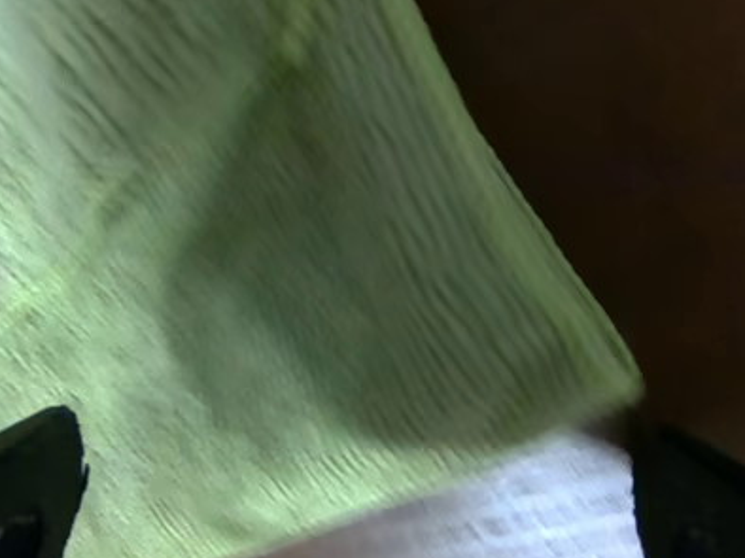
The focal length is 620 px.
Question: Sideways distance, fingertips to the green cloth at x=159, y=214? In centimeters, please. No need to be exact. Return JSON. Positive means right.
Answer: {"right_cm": -4}

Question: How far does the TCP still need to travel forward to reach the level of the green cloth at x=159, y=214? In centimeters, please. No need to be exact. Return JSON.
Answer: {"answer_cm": 4}

